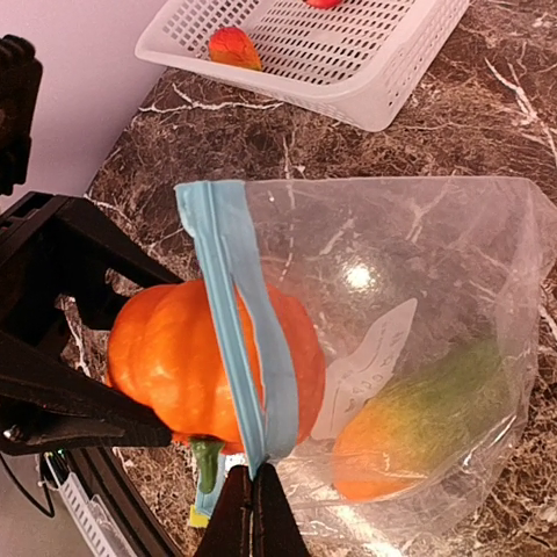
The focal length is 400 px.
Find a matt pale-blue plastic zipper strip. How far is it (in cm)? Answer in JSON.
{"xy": [214, 214], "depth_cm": 9.3}
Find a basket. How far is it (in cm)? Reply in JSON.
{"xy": [346, 58], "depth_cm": 35.6}
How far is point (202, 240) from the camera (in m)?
0.095
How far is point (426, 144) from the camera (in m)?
0.292
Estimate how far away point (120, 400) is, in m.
0.113
